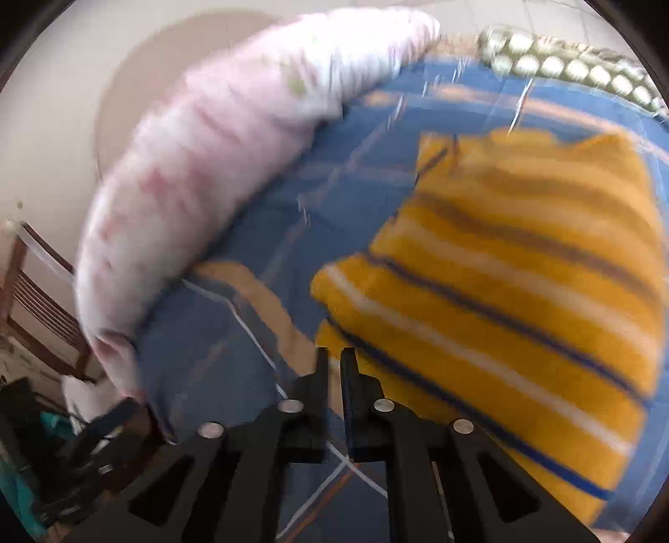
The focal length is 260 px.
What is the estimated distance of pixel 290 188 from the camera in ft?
1.059

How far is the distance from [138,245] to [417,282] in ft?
1.050

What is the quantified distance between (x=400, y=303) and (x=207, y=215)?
0.293 m

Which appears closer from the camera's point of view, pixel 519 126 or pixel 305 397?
pixel 305 397

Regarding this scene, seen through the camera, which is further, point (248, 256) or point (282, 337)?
point (248, 256)

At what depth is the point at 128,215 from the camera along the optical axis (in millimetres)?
244

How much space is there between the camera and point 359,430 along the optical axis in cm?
7.0

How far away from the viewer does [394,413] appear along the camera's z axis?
0.237 feet

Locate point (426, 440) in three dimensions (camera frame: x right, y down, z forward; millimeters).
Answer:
(29, 46, 63)

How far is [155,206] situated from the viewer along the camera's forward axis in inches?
10.13

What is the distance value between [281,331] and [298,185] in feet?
0.667

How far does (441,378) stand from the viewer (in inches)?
4.22

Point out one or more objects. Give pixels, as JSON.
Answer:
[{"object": "striped garment", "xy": [514, 293]}]

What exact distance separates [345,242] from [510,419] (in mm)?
187

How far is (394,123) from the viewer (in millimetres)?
304

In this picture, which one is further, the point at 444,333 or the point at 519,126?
the point at 519,126

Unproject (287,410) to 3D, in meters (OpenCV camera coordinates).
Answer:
(-0.014, 0.039, 0.074)

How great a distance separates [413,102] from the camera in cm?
31.0
